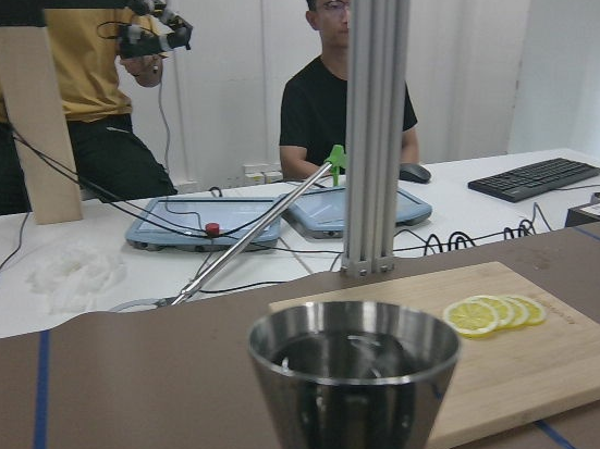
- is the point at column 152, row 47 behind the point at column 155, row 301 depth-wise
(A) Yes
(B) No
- A
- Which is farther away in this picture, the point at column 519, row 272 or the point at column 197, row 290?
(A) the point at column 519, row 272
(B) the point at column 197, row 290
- B
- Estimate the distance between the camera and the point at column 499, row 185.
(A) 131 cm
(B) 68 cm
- A
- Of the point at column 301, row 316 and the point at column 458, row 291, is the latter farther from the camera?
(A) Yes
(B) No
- A
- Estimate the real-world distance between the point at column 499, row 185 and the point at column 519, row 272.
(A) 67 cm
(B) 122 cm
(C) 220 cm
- A
